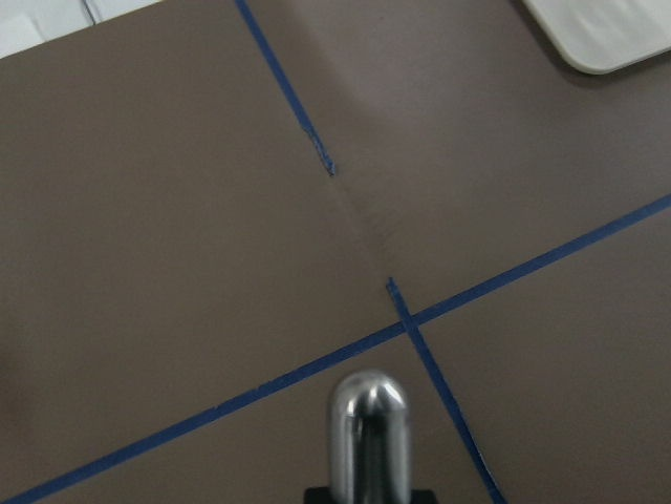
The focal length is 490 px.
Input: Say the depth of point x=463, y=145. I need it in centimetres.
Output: 44 centimetres
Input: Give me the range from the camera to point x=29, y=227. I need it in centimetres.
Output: 42 centimetres
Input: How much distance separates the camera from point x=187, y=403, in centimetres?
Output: 38 centimetres
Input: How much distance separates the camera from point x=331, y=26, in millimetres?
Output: 484 millimetres
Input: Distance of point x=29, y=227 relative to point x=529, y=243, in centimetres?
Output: 43 centimetres
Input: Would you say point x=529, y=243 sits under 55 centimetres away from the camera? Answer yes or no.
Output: yes
